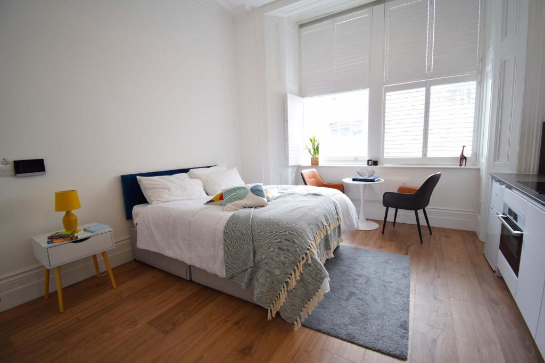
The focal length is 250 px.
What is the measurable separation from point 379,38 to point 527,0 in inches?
71.8

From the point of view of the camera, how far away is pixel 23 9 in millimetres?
2107

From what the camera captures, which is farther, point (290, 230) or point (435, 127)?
point (435, 127)

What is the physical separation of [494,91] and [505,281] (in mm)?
2079

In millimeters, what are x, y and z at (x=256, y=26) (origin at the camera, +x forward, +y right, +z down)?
(4172, -272, -2608)

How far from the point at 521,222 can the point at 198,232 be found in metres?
2.43

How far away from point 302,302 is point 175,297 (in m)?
1.16

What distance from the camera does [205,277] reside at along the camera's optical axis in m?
2.28

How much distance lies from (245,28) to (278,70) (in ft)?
2.93

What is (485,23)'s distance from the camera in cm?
337

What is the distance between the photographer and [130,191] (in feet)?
9.41

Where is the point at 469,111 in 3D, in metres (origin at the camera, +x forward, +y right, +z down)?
(3.55, 2.81, -1.00)

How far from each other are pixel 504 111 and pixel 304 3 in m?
3.14

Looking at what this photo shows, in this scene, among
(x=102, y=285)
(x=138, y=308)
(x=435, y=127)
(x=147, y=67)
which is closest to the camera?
(x=138, y=308)

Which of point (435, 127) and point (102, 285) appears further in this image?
point (435, 127)

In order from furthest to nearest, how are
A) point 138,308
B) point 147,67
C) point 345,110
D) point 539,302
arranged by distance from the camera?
point 345,110, point 147,67, point 138,308, point 539,302

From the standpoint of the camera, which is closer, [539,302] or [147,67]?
[539,302]

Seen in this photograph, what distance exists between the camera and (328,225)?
7.30 feet

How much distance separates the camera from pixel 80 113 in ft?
8.15

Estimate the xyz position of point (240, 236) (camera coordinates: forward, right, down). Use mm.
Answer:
(1888, -244, 420)

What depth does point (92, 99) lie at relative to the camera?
257 centimetres

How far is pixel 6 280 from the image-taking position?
2076 millimetres

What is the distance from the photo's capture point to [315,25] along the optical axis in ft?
14.8
